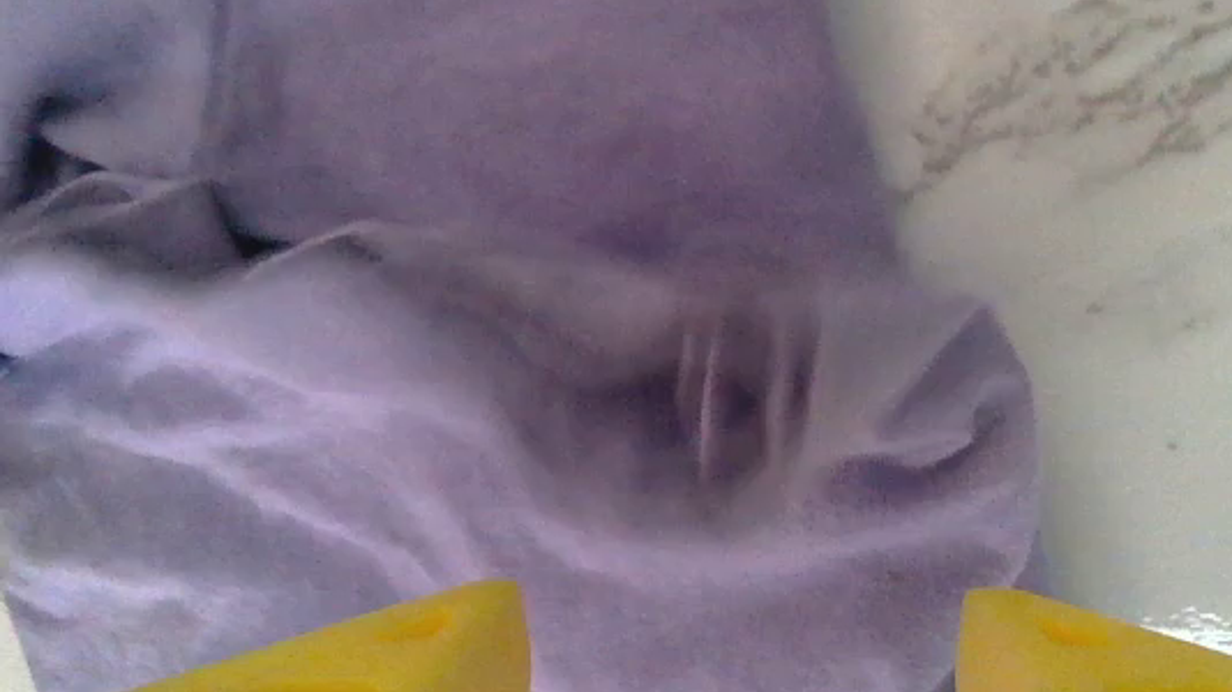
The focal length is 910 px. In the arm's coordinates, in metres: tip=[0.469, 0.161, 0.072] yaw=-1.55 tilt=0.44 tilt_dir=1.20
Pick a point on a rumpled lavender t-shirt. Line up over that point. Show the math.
Rumpled lavender t-shirt: at (508, 88)
Spot straight below the gripper: (870, 450)
Gap right in the picture ≈ -0.066 m
Gap up in the picture ≈ 0.050 m
Picture right, in the arm's axes = (cos(yaw), sin(yaw)) = (cos(-1.55), sin(-1.55)) = (0.021, -1.000)
Picture up, in the arm's axes = (-sin(yaw), cos(yaw)) = (1.000, 0.021)
Move = gap right × picture right + gap up × picture up = -0.066 × (0.021, -1.000) + 0.050 × (1.000, 0.021) = (0.049, 0.067) m
New position = tip + move = (0.469, 0.161) + (0.049, 0.067) = (0.518, 0.228) m
Length of the move = √(0.049² + 0.067²) = 0.083 m
Lined up already (within 0.02 m)? 0.083 ≥ 0.02, so no
